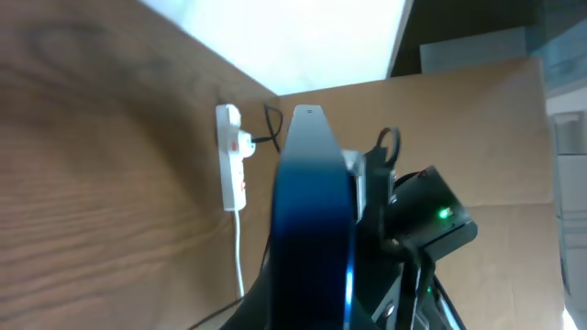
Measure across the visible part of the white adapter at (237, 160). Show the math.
Real size ≈ 20.3 cm
Edges: (233, 105), (242, 208)
Apparent size = √((242 − 233)² + (208 − 105)²) = 103 px
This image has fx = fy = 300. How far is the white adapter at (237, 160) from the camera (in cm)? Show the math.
Depth = focal length × real size / apparent size = 300 × 20.3 / 103 = 59.1 cm
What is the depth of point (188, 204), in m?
0.458
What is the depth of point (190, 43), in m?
0.506
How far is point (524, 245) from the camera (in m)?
0.839
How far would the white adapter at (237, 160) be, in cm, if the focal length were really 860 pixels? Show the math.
Depth = focal length × real size / apparent size = 860 × 20.3 / 103 = 169.5 cm
